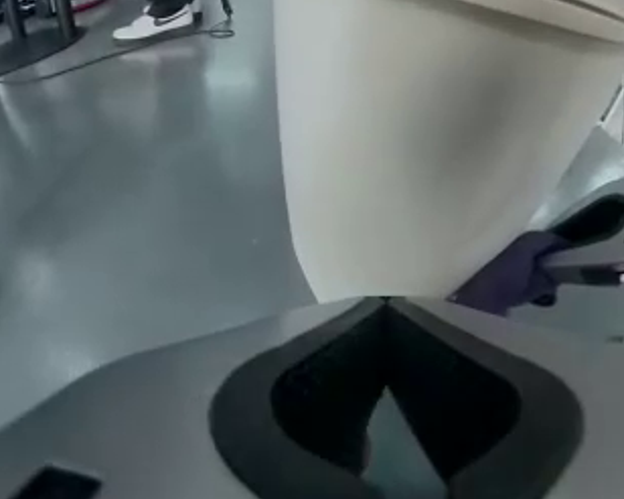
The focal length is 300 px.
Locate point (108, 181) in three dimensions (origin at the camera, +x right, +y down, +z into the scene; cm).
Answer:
(-38.9, -10.3, 54.5)

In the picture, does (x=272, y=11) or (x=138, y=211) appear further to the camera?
(x=272, y=11)

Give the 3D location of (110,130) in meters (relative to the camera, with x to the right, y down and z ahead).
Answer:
(-0.477, -0.236, 0.635)

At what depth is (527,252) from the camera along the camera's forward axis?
0.226m

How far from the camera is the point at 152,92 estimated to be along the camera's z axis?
0.737 metres

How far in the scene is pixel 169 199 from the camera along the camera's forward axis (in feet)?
1.732

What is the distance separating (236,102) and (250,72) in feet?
0.619

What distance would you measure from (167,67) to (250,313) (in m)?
0.831

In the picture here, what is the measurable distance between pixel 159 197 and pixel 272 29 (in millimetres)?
984

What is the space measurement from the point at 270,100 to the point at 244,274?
490 mm

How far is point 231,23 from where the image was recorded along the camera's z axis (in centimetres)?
110.0

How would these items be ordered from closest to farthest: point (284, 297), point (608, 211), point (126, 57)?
point (608, 211) → point (284, 297) → point (126, 57)

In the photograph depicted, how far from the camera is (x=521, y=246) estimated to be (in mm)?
231

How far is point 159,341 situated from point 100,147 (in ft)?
1.511

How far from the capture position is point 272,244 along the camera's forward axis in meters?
0.481

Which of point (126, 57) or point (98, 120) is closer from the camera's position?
point (98, 120)

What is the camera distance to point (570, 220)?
214 millimetres

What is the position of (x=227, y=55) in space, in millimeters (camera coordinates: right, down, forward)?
(-311, -616, 886)

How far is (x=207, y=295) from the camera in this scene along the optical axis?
43.7 cm

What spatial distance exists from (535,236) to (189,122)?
27.71 inches

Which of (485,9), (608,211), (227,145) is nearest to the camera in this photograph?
(485,9)

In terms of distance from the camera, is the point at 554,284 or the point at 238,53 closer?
the point at 554,284

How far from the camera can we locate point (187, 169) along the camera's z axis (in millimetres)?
574
